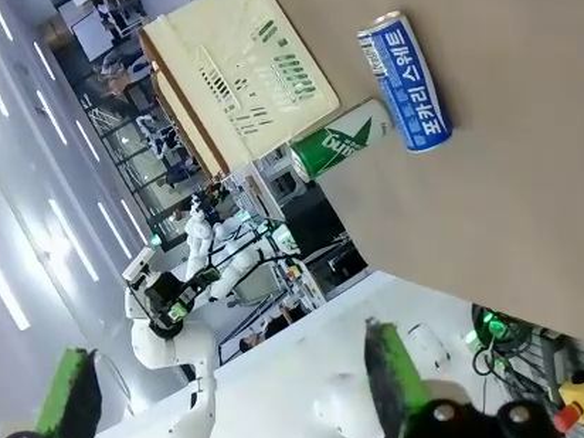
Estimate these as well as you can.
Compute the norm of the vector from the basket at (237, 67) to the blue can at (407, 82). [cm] about 32.3 centimeters
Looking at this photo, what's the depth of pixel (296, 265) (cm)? about 324.1 centimeters
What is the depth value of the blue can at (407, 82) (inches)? about 18.5 inches
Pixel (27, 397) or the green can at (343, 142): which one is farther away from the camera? pixel (27, 397)
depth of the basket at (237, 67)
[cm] about 71.2 centimeters
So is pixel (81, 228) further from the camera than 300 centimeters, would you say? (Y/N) Y
